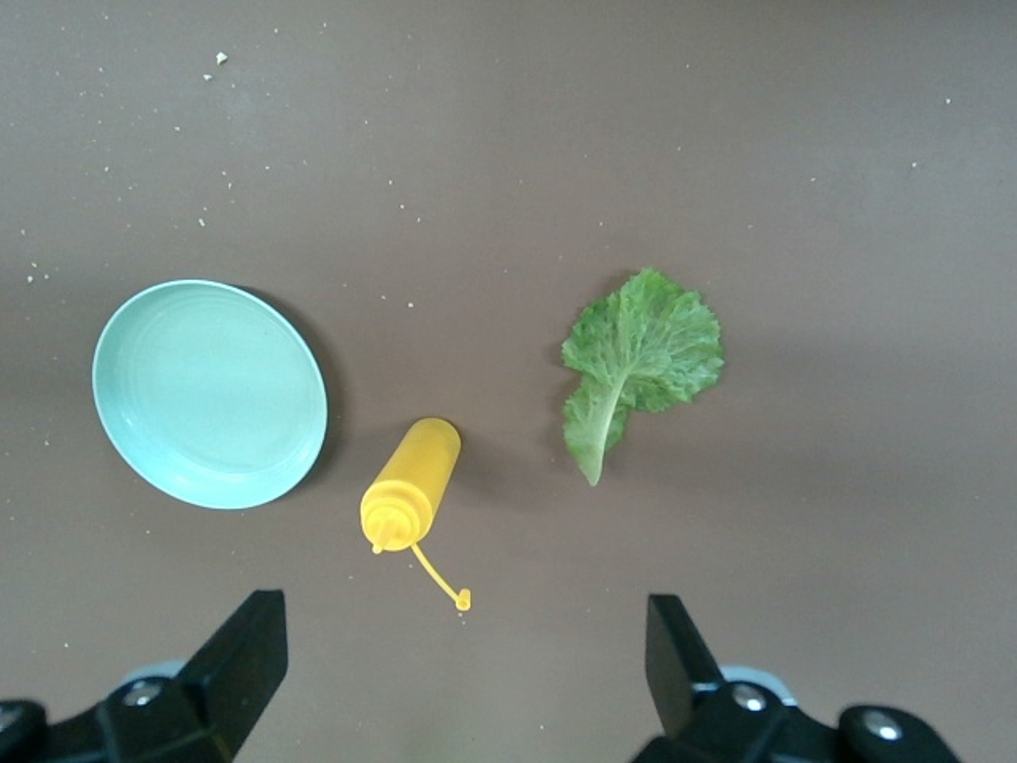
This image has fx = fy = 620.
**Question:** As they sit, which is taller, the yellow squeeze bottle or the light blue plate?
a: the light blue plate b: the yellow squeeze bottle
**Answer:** b

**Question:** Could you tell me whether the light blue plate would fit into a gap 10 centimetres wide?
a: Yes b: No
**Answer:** b

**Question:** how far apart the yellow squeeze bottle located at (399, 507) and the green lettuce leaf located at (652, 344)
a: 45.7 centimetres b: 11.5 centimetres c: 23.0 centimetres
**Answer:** c

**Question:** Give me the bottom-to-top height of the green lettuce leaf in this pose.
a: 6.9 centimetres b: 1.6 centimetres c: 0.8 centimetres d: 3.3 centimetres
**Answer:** d

